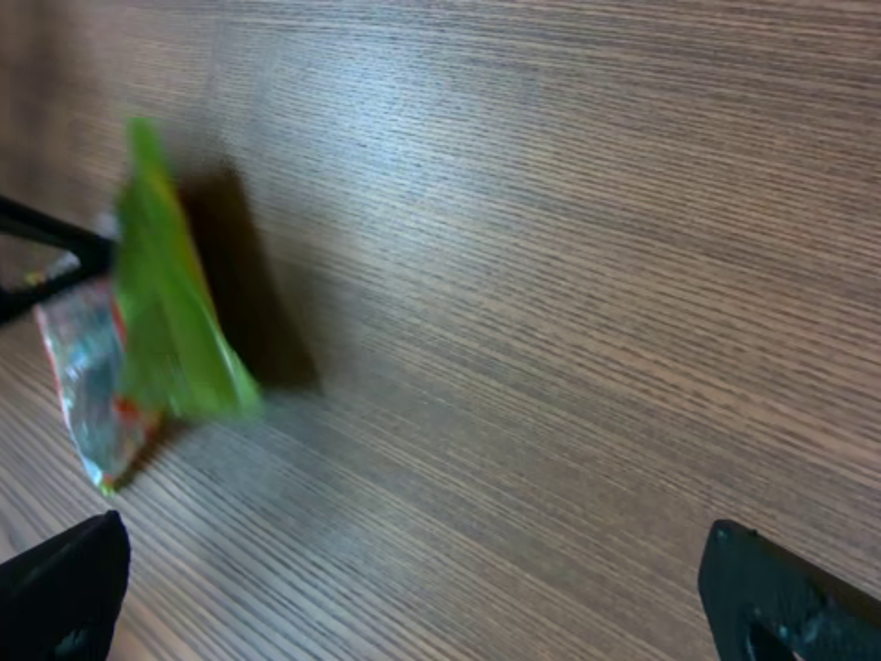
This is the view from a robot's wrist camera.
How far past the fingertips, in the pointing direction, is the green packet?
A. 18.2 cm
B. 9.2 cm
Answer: A.
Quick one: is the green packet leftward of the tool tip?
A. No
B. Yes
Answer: B.
